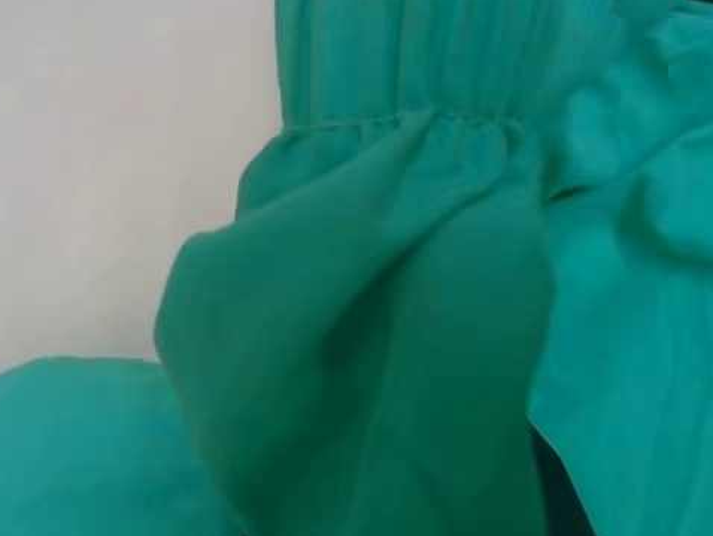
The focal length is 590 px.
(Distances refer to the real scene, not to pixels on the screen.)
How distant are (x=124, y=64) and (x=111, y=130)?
36 millimetres

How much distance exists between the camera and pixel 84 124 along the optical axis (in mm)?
238

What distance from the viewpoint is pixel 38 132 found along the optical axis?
24.1 centimetres

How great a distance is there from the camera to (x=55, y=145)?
0.236m

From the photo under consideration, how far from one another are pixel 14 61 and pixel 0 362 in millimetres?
149

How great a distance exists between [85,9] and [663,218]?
26.2 cm

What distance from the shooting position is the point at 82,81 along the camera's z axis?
25.0 cm

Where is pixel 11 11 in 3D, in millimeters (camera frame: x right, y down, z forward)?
(-170, -127, 282)

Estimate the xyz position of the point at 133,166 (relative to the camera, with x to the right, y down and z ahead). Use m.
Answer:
(-0.086, -0.039, 0.224)

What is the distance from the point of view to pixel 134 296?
0.198m

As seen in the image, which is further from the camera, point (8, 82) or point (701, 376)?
point (8, 82)

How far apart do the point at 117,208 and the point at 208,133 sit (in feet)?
0.146

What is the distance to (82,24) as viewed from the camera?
0.267m

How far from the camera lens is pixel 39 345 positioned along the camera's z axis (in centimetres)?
19.5

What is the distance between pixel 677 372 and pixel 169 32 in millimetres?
234

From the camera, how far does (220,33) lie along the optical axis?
249 mm

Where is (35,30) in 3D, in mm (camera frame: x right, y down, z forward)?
(-152, -113, 272)

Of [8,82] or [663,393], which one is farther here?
[8,82]

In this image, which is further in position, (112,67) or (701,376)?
(112,67)

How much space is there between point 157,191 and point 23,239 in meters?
0.055

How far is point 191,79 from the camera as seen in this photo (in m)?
0.240
